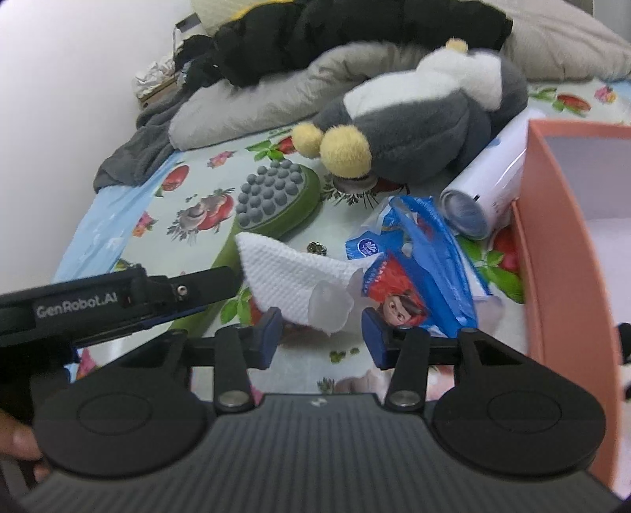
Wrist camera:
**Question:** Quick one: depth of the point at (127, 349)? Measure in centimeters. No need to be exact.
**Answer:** Depth: 31 centimeters.

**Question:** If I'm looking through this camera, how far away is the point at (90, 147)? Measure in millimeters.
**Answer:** It's 1122 millimeters away.

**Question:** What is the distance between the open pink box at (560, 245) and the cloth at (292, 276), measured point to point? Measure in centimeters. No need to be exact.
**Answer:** Estimated: 19 centimeters.

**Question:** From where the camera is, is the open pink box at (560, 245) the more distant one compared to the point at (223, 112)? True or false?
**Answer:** false

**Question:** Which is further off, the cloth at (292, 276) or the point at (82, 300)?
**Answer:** The cloth at (292, 276), it's more distant.

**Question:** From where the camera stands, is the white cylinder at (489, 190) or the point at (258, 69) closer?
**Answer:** The white cylinder at (489, 190).

